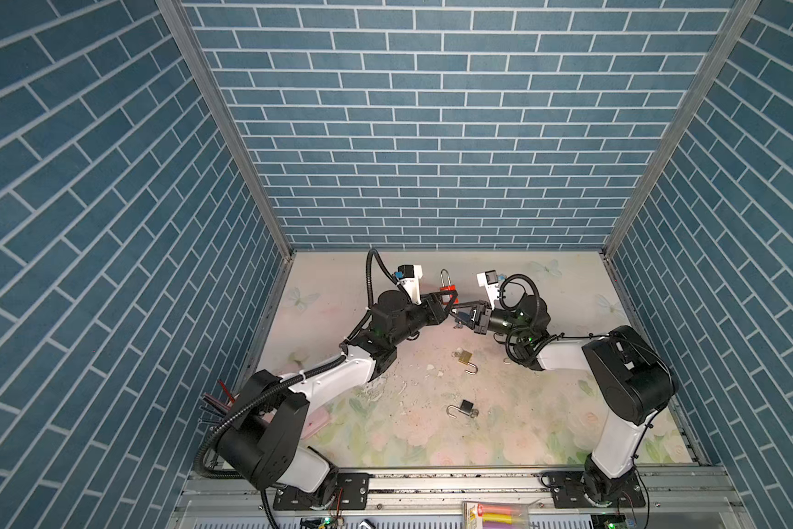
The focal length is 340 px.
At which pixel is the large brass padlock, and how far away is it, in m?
(465, 355), 0.968 m
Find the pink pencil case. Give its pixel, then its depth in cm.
(320, 417), 82.9 cm
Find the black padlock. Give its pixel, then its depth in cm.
(467, 407), 86.4 cm
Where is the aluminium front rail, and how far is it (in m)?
(713, 490), 0.773 m
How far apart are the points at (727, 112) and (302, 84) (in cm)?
100.4
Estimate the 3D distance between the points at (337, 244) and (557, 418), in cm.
92.4
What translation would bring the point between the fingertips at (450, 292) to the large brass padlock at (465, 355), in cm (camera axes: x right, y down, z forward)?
5.0, 18.6, 14.8
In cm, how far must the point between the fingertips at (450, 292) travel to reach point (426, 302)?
11.0
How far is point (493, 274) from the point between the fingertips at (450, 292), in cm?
11.2
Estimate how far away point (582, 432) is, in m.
0.84
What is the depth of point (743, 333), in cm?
73.2
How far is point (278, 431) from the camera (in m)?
0.44
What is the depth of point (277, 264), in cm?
123.5
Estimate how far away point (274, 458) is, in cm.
43.9
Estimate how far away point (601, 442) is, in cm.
63.2
